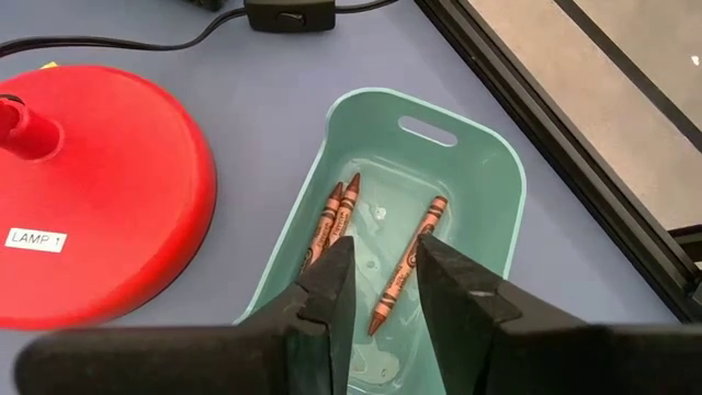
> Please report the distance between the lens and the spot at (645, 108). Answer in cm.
128.2
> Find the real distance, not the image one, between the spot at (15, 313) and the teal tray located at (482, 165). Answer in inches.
9.5
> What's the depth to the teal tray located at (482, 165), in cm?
19.4
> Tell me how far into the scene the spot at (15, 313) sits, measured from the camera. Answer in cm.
16.5
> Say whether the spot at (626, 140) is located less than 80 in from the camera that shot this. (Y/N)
Y
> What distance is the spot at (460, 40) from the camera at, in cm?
25.8
